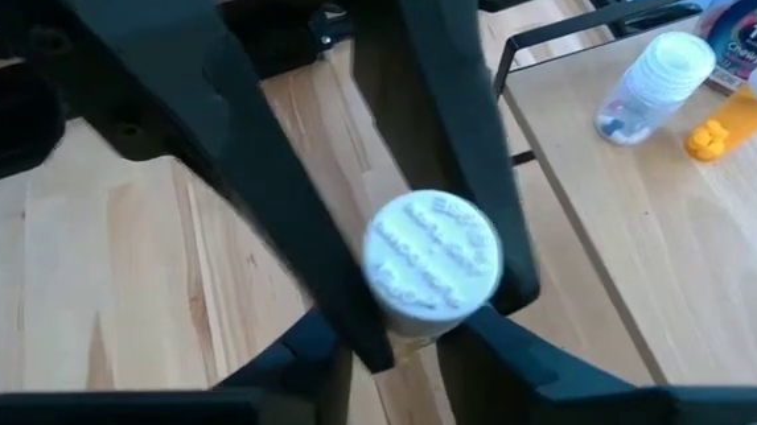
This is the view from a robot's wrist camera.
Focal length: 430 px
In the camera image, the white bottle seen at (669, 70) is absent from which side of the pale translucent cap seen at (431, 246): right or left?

left

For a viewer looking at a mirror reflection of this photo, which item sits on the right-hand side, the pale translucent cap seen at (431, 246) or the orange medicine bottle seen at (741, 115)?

the pale translucent cap

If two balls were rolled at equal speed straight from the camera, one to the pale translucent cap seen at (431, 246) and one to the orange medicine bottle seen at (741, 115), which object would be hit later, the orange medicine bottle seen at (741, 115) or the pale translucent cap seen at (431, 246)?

the orange medicine bottle

